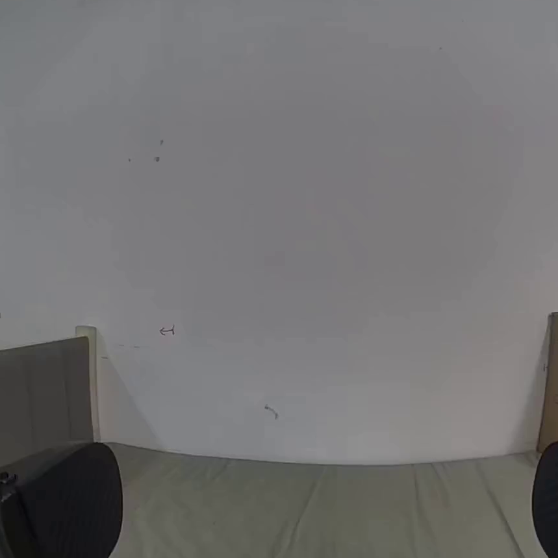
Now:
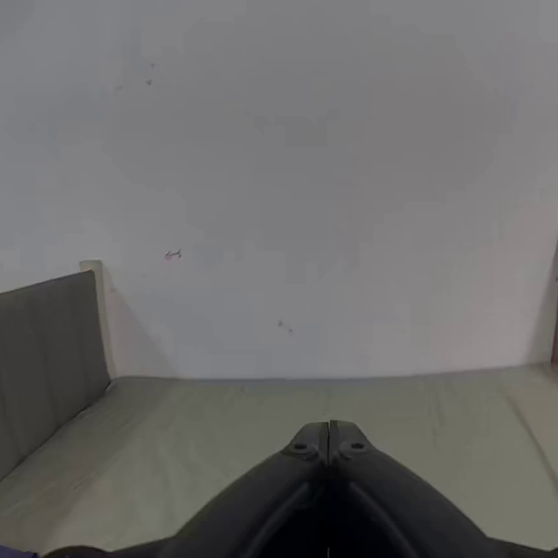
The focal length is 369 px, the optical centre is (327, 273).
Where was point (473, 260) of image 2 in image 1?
[460, 353]
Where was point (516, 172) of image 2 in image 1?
[506, 265]
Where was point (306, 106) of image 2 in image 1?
[304, 197]
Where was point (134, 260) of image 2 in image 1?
[128, 332]
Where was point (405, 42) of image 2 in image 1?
[402, 136]
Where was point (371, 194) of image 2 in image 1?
[362, 287]
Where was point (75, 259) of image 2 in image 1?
[70, 325]
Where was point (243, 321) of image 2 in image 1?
[230, 401]
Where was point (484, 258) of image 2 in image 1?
[471, 351]
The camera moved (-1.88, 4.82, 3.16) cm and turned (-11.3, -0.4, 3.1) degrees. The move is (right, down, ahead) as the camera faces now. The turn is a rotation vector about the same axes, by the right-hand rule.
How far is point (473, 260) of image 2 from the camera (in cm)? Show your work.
Same point in image 1: (460, 353)
Lens distortion: too large to triangulate
Estimated depth ≈ 109.2 cm
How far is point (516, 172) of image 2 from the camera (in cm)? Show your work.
Same point in image 1: (506, 265)
Lens distortion: too large to triangulate
Estimated depth ≈ 105.6 cm
